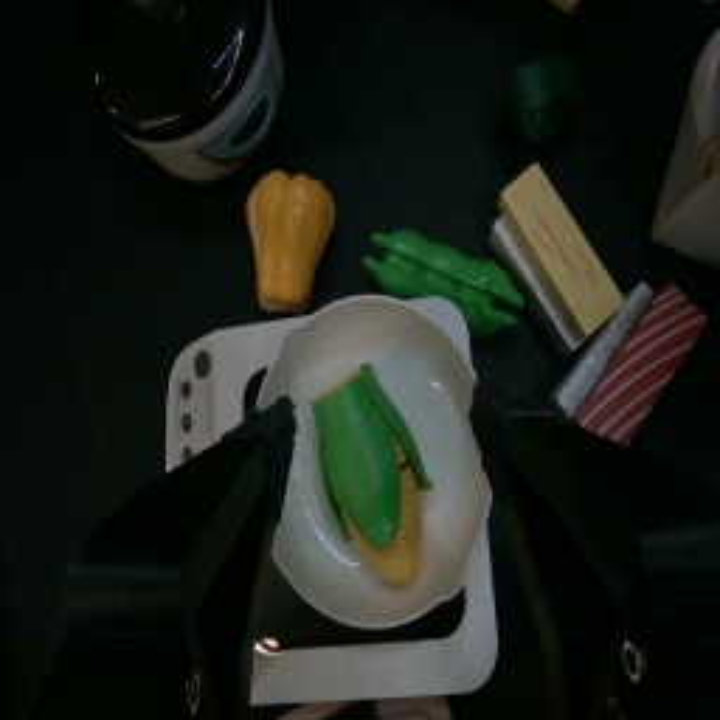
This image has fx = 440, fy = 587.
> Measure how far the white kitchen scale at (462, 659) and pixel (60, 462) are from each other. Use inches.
11.0 in
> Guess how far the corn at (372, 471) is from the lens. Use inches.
Maybe 8.8 in.
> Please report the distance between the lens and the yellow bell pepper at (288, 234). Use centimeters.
That's 26.0 cm.
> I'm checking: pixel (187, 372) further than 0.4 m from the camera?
No
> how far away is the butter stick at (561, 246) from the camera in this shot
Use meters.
The depth is 0.241 m.
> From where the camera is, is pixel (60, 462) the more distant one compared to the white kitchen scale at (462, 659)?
Yes
